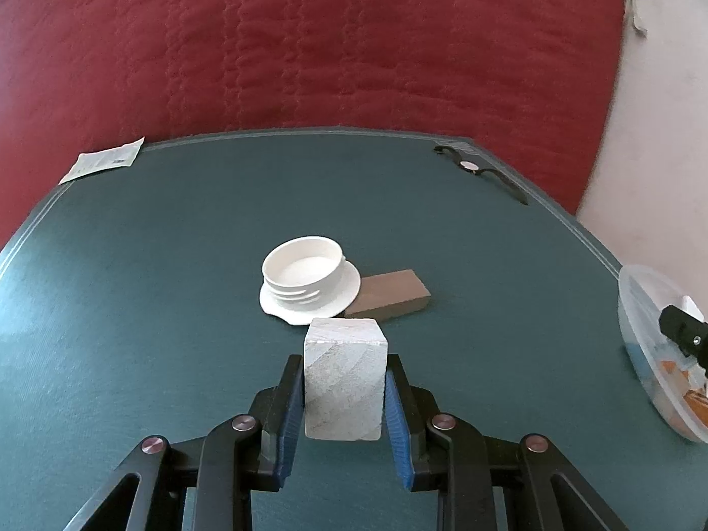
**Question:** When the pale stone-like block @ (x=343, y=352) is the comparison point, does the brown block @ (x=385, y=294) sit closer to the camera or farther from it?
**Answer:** Farther.

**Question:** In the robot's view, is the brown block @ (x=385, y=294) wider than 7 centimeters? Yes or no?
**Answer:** No.

